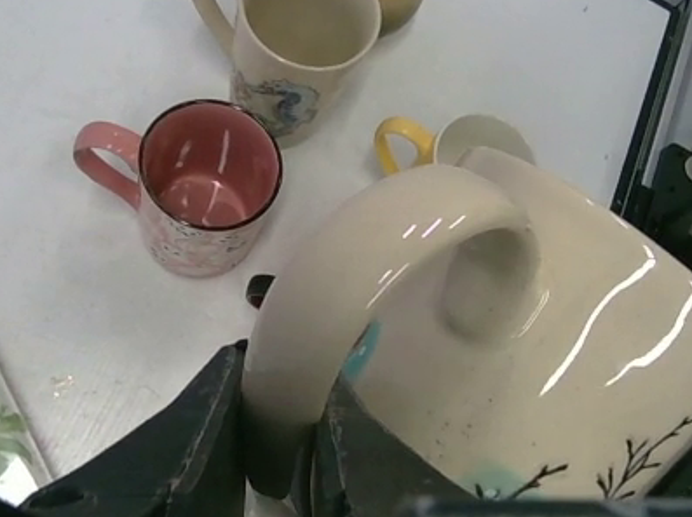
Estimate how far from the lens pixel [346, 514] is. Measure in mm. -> ~67 mm.
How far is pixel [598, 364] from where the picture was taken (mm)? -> ~131 mm.
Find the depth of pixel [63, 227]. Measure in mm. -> ~492 mm.
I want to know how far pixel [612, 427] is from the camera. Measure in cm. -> ~13.1 cm.
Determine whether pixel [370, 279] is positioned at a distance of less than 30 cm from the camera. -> Yes.
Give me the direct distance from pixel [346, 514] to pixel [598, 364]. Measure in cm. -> ~8.0 cm.
